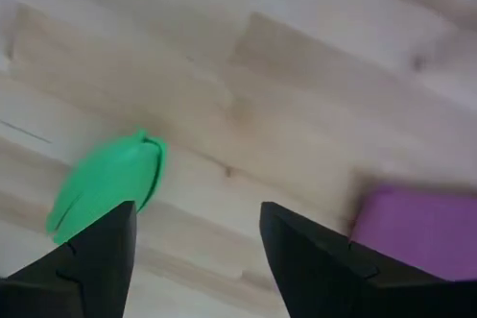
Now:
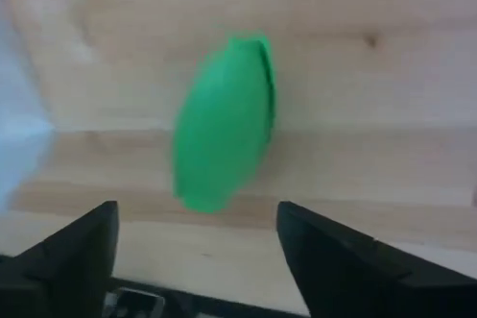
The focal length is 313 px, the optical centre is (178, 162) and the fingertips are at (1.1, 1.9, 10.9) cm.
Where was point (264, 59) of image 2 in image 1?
[158, 161]
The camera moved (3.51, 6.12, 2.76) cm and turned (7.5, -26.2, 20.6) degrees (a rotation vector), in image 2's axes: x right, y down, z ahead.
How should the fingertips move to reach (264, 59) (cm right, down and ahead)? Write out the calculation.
Same point in image 1: (158, 161)
Lens distortion: small
With the camera's turn undone = (158, 161) rotated by (-7.5, 26.2, -20.6) degrees = (314, 184)
Disparity in y = 184 - 59 = 125 px
Pixels from centre = 184 - 162 = 22 px
Depth = (focal length * move down - pixels from centre * move ahead) / disparity = (313 * 6.12 - 22 * 2.76) / 125 = (1915.56 - 60.72) / 125 = 1854.84 / 125 = 14.8 cm
Right of the camera = (x - centre x) * depth / focal length = (264 - 178) * 14.8 / 313 = 4.1 cm
Down from the camera = (y - centre y) * depth / focal length = (59 - 162) * 14.8 / 313 = -4.9 cm
Offset = (right, down, depth) - fingertips = (4.1, -4.9, 14.8) - (1.1, 1.9, 10.9) = (3.0, -6.8, 3.9) cm
Would the fingertips close on that exact spot? no
